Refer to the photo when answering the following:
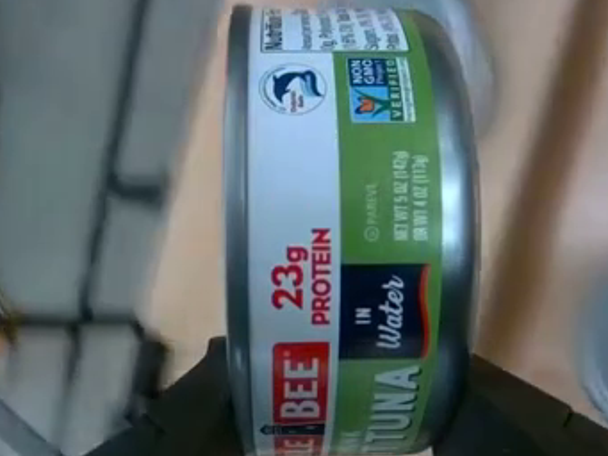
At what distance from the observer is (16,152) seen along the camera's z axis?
7.086ft

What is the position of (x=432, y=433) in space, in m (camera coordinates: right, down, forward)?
(0.019, 0.031, 0.087)

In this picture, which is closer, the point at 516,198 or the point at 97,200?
the point at 516,198

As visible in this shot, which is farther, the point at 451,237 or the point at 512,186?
the point at 512,186

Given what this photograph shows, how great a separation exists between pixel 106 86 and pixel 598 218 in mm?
1868

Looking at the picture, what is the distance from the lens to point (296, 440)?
0.085 m

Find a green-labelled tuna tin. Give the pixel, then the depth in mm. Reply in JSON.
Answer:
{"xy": [355, 230], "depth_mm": 73}

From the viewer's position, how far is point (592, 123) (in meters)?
0.270

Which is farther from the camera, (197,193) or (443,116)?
(197,193)

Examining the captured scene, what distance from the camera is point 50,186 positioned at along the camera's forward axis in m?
1.998

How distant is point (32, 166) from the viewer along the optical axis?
2.082 meters

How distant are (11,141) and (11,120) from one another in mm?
87

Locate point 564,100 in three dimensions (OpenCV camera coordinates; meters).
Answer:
(0.121, -0.059, 0.279)

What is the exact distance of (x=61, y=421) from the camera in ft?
5.866

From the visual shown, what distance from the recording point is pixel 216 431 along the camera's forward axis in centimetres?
6.9

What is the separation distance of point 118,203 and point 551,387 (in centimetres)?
166.4

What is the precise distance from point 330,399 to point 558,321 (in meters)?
0.216

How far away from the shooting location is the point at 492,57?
0.834 feet
